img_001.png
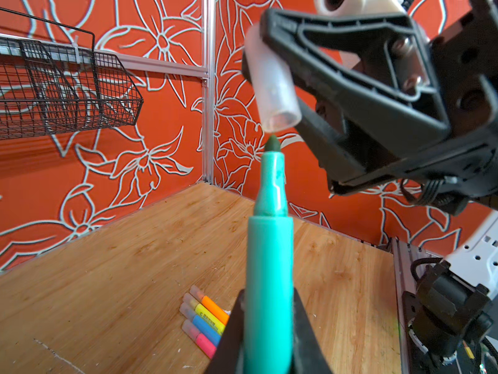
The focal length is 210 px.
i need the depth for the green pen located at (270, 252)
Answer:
2.4 inches
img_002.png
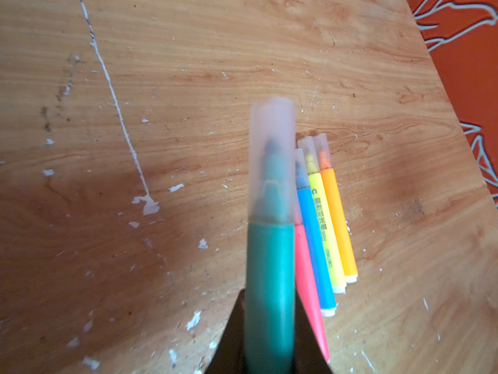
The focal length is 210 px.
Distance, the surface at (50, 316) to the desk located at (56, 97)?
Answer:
4.8 inches
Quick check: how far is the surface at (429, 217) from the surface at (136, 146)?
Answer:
13.7 inches
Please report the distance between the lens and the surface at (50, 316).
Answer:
4.8 inches
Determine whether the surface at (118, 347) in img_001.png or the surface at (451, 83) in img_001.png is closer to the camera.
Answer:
the surface at (451, 83) in img_001.png
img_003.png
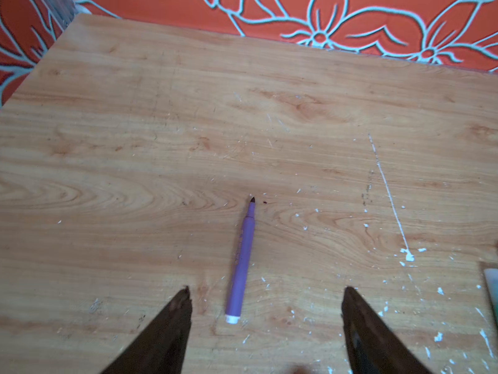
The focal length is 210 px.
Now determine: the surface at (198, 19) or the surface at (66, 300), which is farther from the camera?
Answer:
the surface at (198, 19)
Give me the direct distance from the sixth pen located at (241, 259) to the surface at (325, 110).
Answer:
10.1 inches
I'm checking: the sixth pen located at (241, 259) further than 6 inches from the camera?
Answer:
yes
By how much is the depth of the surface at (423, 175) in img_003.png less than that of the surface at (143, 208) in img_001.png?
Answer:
16.3 inches
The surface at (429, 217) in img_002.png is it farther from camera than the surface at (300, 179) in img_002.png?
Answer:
yes
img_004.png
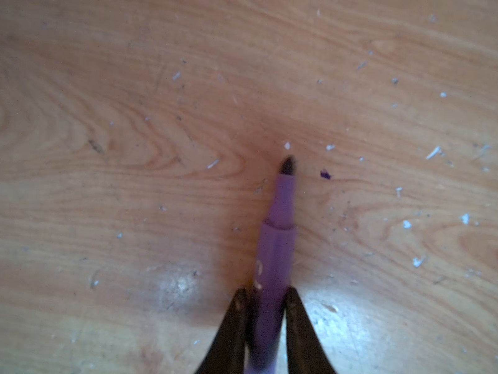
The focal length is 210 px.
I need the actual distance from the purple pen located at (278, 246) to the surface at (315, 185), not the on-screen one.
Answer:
1.2 inches
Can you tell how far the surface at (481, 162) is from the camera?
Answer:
3.4 inches
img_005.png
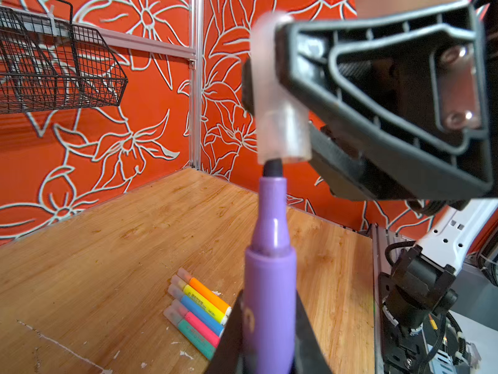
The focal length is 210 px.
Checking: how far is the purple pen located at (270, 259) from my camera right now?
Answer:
2.1 inches
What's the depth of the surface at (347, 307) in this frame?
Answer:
16.3 inches
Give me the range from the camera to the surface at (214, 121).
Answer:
32.8 inches
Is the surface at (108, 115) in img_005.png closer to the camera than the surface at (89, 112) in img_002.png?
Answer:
no
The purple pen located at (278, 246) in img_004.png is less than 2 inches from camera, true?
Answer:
no
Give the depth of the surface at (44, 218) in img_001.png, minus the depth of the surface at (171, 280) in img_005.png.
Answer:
3.5 inches
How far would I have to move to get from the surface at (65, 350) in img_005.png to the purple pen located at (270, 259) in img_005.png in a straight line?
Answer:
16.8 inches
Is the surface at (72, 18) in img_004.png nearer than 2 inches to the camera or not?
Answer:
no
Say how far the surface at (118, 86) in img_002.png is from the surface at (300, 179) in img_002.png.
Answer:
6.3 inches
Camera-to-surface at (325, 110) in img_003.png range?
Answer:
13.2 inches
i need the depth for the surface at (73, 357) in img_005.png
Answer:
12.6 inches
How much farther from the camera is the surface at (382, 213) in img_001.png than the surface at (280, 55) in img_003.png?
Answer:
9.6 inches
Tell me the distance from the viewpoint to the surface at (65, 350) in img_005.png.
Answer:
12.8 inches
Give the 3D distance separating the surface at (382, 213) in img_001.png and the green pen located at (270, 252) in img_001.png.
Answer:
27.8 inches
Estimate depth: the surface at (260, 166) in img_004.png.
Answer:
3.6 inches
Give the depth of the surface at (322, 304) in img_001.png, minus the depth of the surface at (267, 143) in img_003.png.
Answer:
4.7 inches
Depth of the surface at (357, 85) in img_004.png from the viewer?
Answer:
3.3 inches
